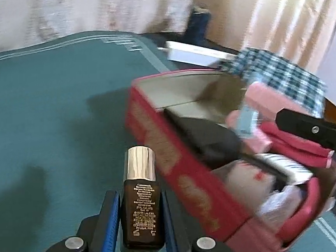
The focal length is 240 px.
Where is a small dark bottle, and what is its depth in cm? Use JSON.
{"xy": [139, 212], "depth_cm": 10.6}
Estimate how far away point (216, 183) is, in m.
0.18
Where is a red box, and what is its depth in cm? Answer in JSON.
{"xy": [187, 188], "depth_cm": 22.3}
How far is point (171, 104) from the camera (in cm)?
34.5
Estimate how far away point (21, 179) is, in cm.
22.2
